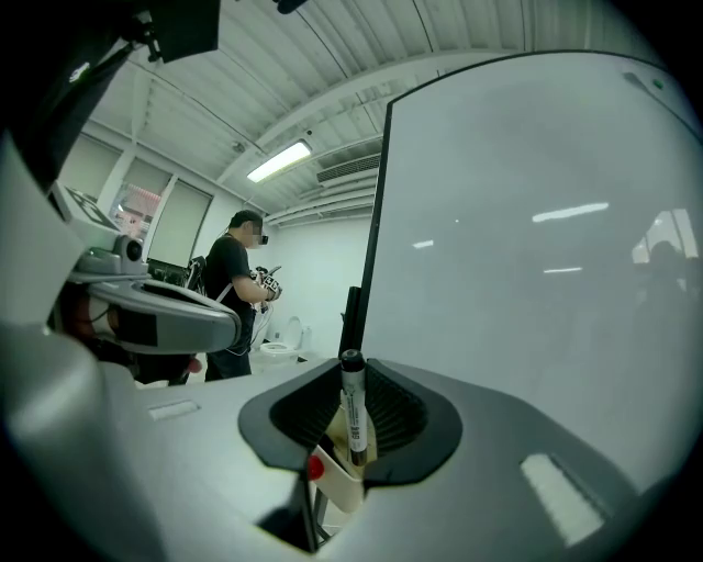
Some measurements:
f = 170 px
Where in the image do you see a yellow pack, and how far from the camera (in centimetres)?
This image doesn't seem to have a yellow pack in it.
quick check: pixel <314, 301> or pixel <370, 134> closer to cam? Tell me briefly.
It looks like pixel <370, 134> is nearer.
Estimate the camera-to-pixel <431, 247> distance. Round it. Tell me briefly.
22 cm from the camera.
